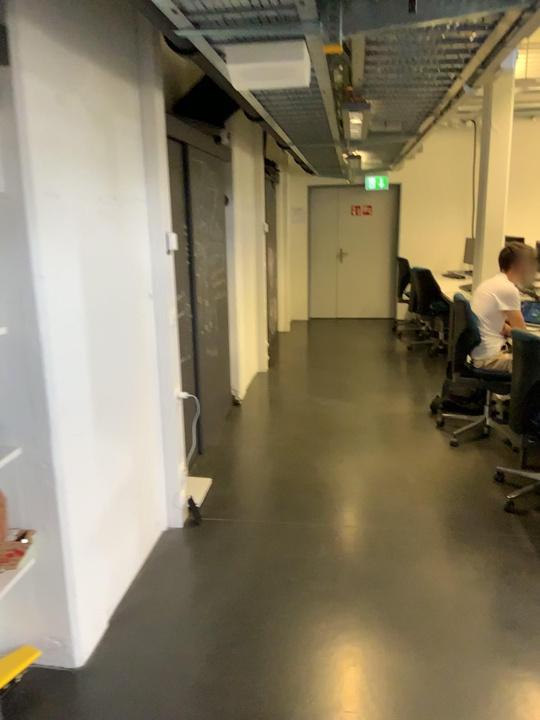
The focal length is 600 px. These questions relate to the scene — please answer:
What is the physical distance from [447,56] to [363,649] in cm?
223

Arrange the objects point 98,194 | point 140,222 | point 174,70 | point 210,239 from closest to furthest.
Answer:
point 98,194
point 140,222
point 174,70
point 210,239

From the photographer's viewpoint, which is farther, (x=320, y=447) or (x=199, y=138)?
(x=320, y=447)

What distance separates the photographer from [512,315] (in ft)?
13.1

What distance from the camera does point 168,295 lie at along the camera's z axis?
116 inches

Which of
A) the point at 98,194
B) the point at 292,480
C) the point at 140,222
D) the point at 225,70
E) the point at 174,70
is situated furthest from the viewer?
the point at 292,480

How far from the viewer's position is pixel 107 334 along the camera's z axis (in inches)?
93.4

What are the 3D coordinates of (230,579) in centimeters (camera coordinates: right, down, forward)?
(-17, 102, 269)

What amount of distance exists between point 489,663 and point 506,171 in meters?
3.58

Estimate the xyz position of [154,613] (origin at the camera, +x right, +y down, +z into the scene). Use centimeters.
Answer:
(-47, 107, 247)

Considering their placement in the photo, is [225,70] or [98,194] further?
[98,194]

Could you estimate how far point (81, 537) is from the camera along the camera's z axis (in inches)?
84.7

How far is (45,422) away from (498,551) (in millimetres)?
2142

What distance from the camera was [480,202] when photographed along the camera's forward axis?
4.73 meters

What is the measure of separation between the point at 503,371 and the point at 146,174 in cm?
269

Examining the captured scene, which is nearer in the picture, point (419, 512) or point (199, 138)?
point (419, 512)

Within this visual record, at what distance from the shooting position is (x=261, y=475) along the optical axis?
148 inches

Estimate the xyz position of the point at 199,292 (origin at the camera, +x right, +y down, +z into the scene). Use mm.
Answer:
(-453, -390, 3934)

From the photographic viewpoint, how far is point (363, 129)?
12.6 feet

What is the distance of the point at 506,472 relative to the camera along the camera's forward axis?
11.5 ft

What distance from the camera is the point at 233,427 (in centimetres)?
459

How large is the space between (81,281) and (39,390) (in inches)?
16.7

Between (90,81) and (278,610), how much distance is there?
2.18 metres
